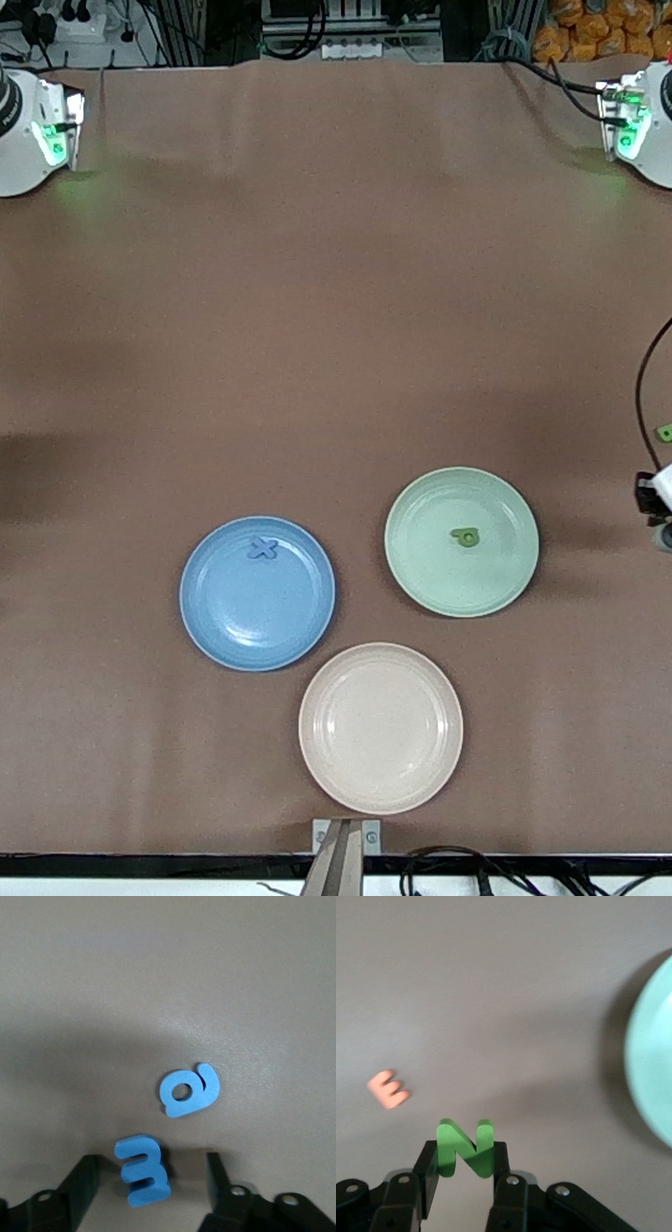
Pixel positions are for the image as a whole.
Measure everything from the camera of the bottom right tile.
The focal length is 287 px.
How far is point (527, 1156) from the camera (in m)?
0.265
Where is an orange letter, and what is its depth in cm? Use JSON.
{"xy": [388, 1089], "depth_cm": 25.3}
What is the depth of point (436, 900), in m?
0.246
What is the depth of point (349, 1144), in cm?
26.7
